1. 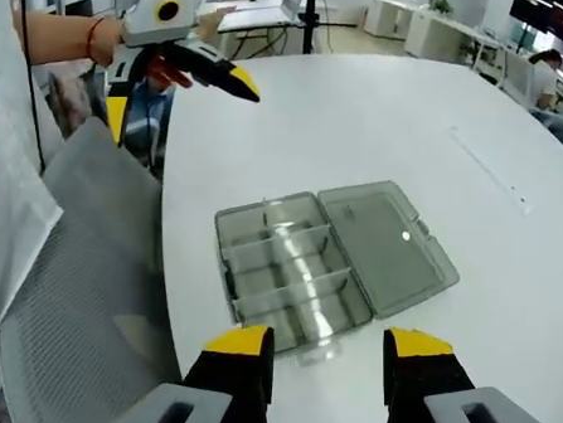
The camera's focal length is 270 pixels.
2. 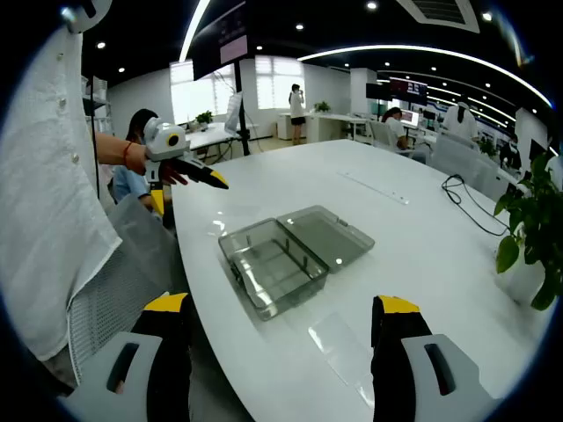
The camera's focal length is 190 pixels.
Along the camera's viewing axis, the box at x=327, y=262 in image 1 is twenty-nine centimetres out.
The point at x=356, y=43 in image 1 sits three hundred twenty-four centimetres from the camera.
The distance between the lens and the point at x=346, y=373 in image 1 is twenty-two centimetres.
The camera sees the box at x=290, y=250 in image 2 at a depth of thirty-three centimetres.
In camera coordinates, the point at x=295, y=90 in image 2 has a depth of three hundred fifty-three centimetres.
